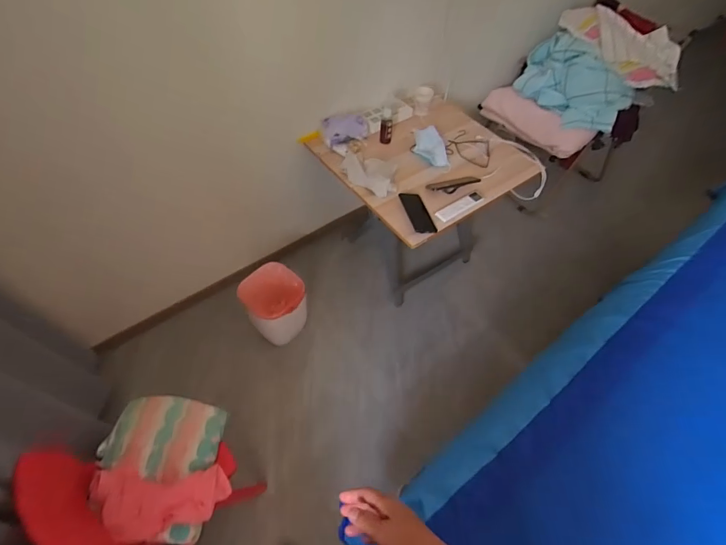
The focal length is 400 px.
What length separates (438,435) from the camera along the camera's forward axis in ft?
4.790

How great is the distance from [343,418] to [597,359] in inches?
33.37

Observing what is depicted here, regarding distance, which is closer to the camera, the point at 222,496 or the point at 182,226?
the point at 222,496

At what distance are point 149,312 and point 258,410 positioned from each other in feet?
1.909

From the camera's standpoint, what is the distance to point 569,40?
5.544 feet

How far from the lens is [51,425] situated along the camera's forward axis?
102.1 centimetres

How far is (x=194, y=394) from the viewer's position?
53.94 inches

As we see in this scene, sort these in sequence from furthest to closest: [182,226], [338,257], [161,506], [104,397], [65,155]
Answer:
1. [338,257]
2. [182,226]
3. [104,397]
4. [65,155]
5. [161,506]

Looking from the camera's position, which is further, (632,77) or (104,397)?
(632,77)

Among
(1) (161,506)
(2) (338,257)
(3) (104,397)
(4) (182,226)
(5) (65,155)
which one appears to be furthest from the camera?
(2) (338,257)

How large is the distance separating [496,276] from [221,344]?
47.99 inches

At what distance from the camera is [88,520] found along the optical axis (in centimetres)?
87.3

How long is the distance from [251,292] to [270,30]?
36.47 inches

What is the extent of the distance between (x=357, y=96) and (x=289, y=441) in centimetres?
128.4

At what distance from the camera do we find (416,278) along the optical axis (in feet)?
5.633

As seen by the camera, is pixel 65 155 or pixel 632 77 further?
pixel 632 77

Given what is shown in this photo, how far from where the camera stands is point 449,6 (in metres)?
1.415

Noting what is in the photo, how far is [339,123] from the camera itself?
138.1cm

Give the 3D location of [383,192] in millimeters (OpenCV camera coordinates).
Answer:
(66, -254, 1256)

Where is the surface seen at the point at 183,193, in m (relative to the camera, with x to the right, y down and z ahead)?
(-0.665, -0.293, 1.478)

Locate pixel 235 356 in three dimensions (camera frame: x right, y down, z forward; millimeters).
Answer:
(-462, 305, 1447)

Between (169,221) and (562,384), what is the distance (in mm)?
1380

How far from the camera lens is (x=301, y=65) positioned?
58.03 inches
